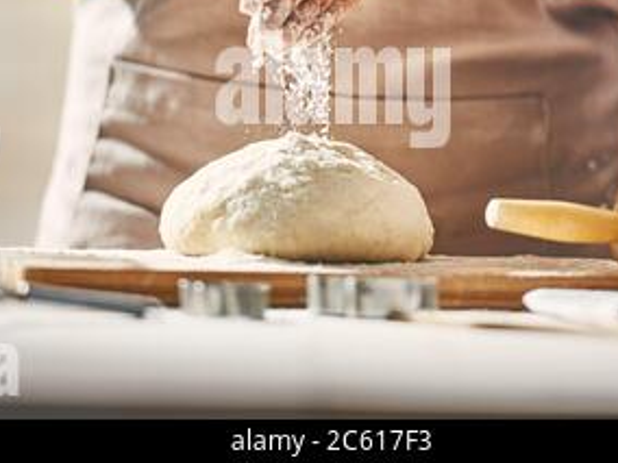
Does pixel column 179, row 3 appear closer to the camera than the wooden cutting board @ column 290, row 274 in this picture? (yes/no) No.
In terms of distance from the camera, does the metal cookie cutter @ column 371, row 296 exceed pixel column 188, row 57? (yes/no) No.
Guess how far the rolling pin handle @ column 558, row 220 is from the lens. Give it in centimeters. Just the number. 171.3
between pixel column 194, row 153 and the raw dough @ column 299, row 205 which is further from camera pixel column 194, row 153
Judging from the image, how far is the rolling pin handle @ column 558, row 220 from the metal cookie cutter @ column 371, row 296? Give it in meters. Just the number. 0.179
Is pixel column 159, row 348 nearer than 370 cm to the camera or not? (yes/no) Yes.
